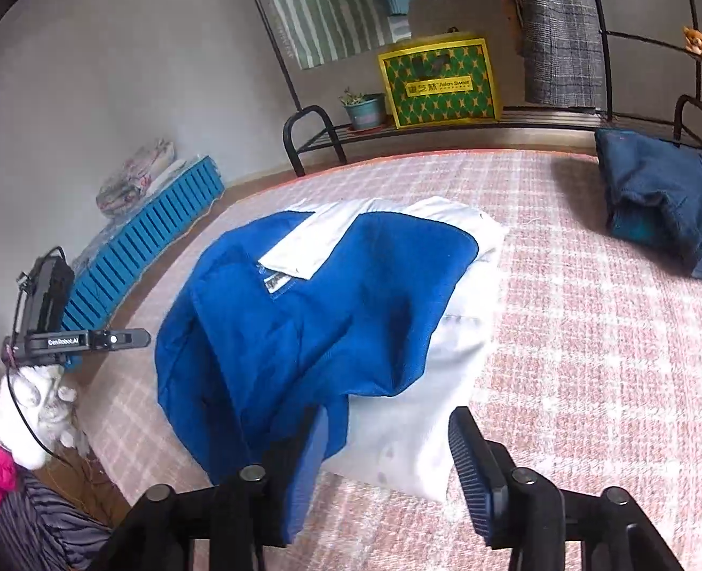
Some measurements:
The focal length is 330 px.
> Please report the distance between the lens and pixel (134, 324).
52.9 centimetres
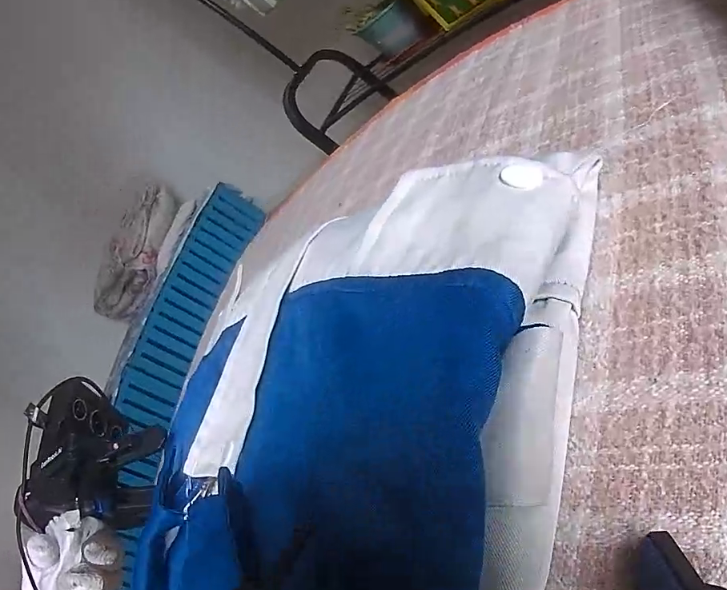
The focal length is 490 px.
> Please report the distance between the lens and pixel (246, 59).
159.3 centimetres
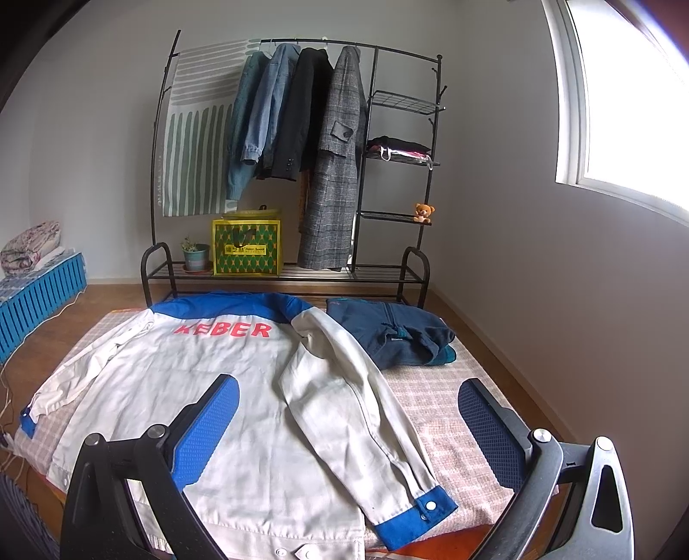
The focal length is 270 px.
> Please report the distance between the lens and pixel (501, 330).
117.7 centimetres
